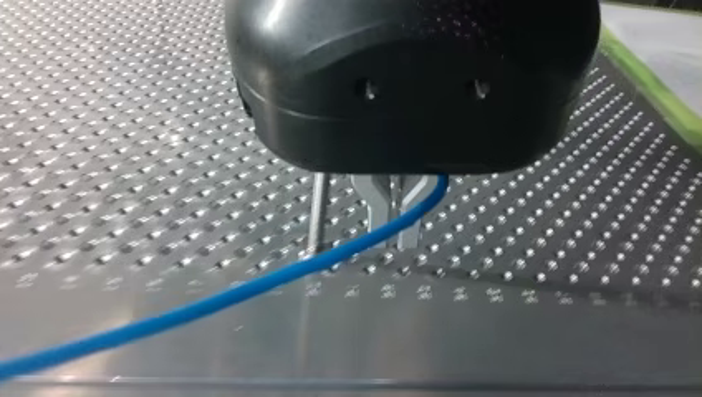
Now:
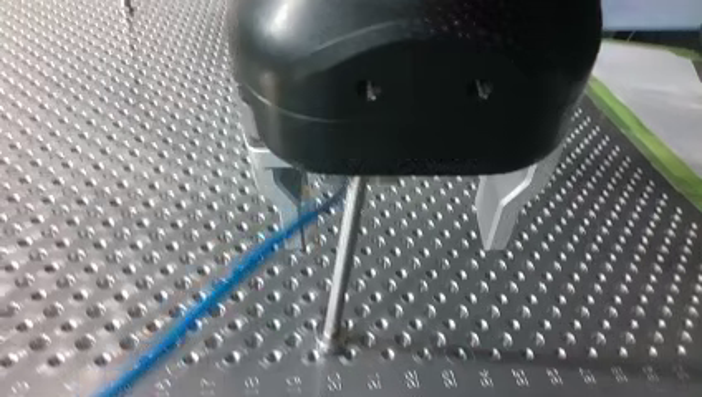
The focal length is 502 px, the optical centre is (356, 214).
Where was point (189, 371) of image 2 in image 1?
[180, 273]
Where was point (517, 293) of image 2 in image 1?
[504, 225]
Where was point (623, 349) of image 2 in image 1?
[606, 278]
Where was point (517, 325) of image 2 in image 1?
[499, 251]
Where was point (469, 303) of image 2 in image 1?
[454, 231]
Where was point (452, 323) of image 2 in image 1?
[435, 247]
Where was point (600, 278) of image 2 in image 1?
[592, 217]
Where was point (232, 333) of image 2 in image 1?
[224, 245]
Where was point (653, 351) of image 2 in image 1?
[636, 281]
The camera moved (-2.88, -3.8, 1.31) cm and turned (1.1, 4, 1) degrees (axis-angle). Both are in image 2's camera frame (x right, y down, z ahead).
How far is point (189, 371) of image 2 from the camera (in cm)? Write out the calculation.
Match in image 1: (180, 273)
Lens distortion: small
Without the rotation = (180, 273) rotated by (-1.1, -4, -1) degrees = (140, 288)
Parallax in y = 288 - 371 = -83 px
Pixels from centre = 288 - 214 = 74 px
Depth = (focal length * move down - pixels from centre * move ahead) / parallax = (502 * (-3.8) - 74 * 1.31) / (-83) = (-1907.6 - 96.94) / (-83) = -2004.54 / (-83) = 24.2 cm
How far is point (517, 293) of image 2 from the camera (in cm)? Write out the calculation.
Match in image 1: (504, 225)
Lens distortion: small
Without the rotation = (504, 225) rotated by (-1.1, -4, -1) degrees = (467, 232)
Parallax in y = 232 - 293 = -61 px
Pixels from centre = 232 - 214 = 18 px
Depth = (focal length * move down - pixels from centre * move ahead) / parallax = (502 * (-3.8) - 18 * 1.31) / (-61) = (-1907.6 - 23.58) / (-61) = -1931.18 / (-61) = 31.7 cm
